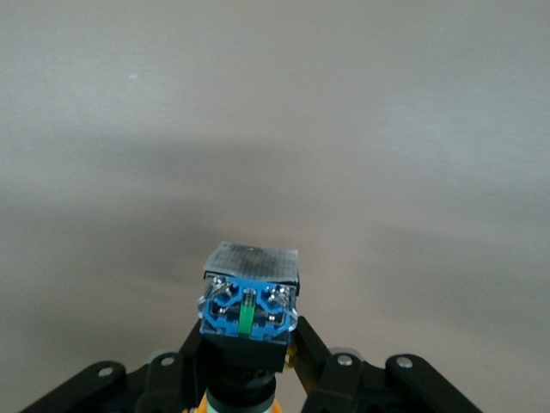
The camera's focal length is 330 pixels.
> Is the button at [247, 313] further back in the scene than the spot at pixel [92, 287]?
no
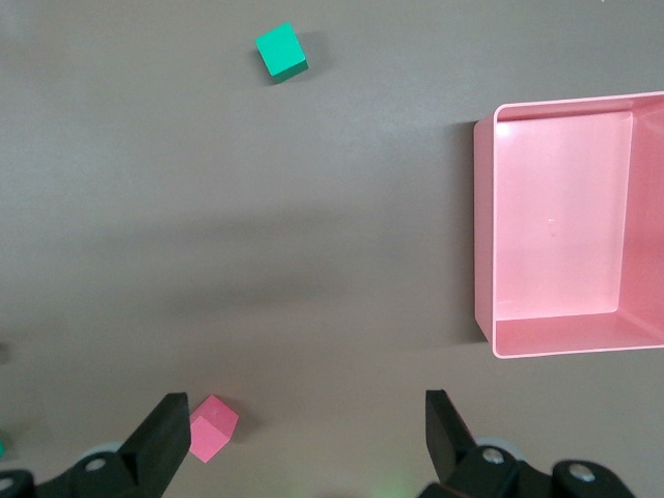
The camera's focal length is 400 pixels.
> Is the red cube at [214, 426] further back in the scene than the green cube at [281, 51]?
yes
